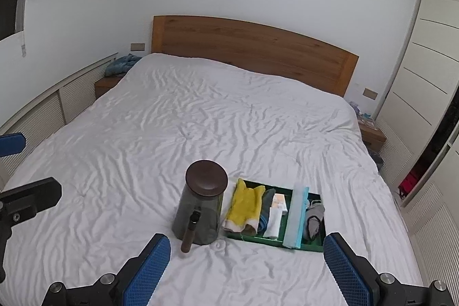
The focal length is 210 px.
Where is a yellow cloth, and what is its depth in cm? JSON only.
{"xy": [245, 205], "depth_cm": 61.1}
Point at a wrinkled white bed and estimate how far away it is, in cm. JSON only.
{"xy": [209, 114], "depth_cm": 102.9}
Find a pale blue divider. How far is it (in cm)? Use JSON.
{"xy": [297, 215], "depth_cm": 63.3}
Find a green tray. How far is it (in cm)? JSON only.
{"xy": [312, 247], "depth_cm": 56.7}
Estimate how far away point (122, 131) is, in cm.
80.3
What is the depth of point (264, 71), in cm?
165.3
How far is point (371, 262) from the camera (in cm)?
55.8
